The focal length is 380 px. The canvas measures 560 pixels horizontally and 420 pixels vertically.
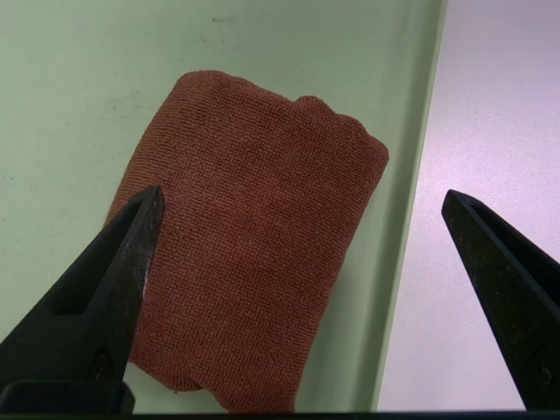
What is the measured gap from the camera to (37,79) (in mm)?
184

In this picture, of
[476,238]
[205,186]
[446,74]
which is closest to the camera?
[476,238]

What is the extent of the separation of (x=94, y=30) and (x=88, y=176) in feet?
0.254

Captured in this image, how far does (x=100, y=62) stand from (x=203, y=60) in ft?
0.170

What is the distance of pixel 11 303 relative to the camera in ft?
0.544

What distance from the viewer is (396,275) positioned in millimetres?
180

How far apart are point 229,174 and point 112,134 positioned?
0.276 ft

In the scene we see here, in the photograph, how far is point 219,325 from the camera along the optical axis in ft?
0.396

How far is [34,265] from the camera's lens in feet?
0.556

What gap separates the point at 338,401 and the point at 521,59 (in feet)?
0.663

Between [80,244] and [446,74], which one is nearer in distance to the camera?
[80,244]

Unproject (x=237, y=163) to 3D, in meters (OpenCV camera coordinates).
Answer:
(-0.015, -0.016, 0.134)

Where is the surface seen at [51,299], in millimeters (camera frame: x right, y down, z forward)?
(-45, 18, 73)

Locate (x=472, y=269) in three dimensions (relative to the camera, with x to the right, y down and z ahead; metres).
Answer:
(0.054, 0.017, 0.105)

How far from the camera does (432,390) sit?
0.173 metres

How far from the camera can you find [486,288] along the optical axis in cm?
9.7

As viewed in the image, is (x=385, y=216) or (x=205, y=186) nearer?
(x=205, y=186)

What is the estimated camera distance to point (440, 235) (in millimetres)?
186

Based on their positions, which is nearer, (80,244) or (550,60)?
(80,244)

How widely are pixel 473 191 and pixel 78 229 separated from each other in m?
0.194

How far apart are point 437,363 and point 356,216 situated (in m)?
0.088

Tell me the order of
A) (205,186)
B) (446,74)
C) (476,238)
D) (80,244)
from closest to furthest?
(476,238) < (205,186) < (80,244) < (446,74)

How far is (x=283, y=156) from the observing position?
13.6cm
